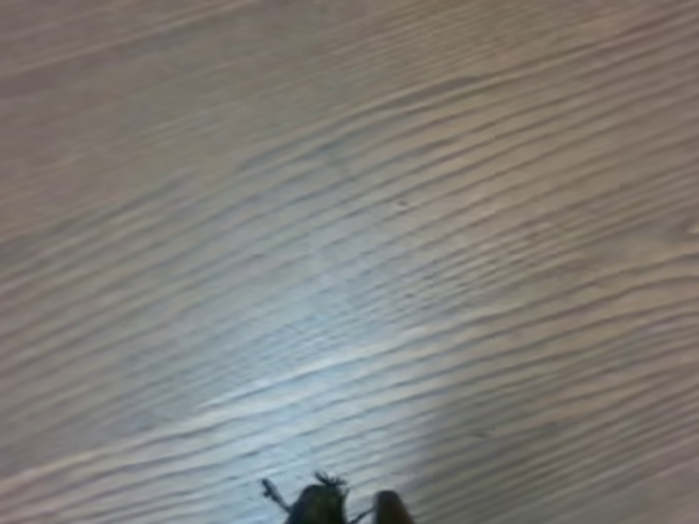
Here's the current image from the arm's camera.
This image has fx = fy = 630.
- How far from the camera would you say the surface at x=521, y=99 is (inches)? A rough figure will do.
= 14
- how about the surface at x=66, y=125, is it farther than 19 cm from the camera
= yes
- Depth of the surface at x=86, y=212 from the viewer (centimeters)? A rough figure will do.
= 34
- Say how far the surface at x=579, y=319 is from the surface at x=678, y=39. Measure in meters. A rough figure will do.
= 0.17
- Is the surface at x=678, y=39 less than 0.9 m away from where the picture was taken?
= yes
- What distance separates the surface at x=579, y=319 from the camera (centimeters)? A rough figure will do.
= 32
